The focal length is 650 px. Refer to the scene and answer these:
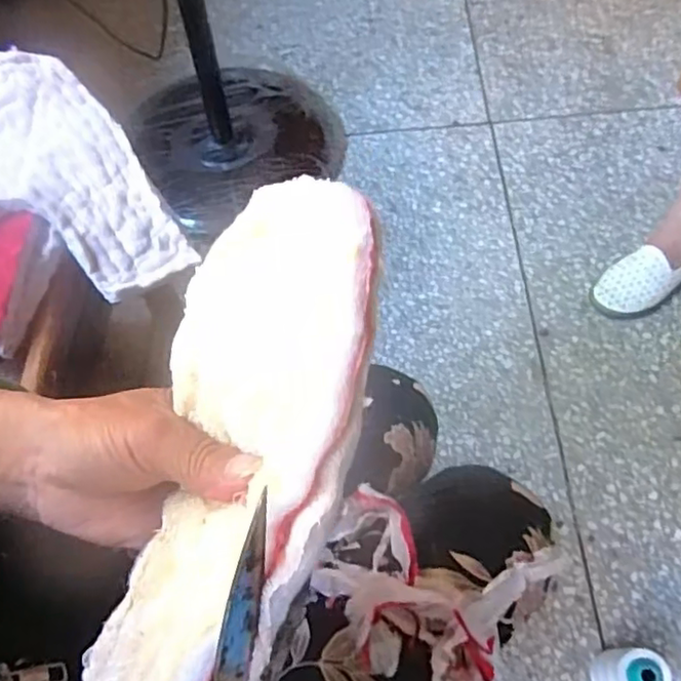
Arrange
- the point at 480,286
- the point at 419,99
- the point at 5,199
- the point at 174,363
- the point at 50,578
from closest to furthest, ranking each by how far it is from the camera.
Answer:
the point at 174,363 → the point at 50,578 → the point at 5,199 → the point at 480,286 → the point at 419,99

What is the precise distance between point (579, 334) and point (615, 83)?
21.44 inches

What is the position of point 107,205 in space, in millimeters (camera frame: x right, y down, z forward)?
(-241, -136, 664)

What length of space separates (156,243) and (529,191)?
0.689m

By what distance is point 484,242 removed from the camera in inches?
41.95

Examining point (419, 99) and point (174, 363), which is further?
point (419, 99)

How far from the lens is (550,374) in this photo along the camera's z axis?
0.957 m

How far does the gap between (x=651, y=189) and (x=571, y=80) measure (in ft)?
0.943

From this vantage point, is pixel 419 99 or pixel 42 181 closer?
pixel 42 181

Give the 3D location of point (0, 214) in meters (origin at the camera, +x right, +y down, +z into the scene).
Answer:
(-0.337, -0.123, 0.636)

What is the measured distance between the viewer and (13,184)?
25.20 inches

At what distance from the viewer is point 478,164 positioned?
1.144 m

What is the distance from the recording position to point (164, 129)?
4.139 feet

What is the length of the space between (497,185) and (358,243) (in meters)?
0.954

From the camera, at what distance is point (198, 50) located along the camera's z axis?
1.275 meters

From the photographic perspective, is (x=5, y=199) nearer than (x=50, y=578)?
No

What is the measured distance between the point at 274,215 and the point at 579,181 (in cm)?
97.1

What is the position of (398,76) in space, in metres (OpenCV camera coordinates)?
(0.106, -0.500, 1.273)

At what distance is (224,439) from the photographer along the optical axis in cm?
26.2

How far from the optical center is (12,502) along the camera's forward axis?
28.0 centimetres

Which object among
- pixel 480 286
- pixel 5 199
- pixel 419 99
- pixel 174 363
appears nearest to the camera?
pixel 174 363

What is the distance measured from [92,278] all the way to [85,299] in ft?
0.139

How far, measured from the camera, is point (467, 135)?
3.885ft
